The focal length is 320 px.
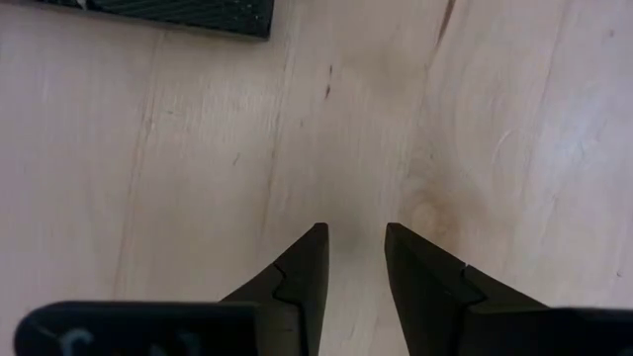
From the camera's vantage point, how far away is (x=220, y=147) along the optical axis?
0.361 ft

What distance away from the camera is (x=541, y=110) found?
11.9 centimetres

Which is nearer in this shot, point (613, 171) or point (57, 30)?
point (57, 30)

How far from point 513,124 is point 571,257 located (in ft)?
0.19

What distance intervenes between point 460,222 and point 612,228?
6.3cm

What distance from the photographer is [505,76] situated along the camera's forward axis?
117 millimetres

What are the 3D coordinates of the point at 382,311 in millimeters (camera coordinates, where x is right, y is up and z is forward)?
(23, -49, 119)

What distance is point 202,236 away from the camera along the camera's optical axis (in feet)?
0.36

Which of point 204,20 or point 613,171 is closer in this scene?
point 204,20

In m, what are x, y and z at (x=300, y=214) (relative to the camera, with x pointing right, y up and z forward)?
(-0.007, -0.012, 0.114)

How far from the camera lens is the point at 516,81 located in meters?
0.12

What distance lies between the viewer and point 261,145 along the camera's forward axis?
111 mm

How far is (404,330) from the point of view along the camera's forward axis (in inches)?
3.41

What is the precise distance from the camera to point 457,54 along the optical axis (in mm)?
115

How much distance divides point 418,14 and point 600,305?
13.4 cm

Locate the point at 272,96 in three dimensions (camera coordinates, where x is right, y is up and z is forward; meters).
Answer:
(-0.016, 0.029, 0.110)

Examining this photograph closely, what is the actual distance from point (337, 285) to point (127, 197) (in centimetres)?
7.9

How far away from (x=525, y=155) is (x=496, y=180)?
1.5cm

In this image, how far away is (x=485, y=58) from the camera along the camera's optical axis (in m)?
0.12

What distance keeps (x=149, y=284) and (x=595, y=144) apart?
0.17 meters
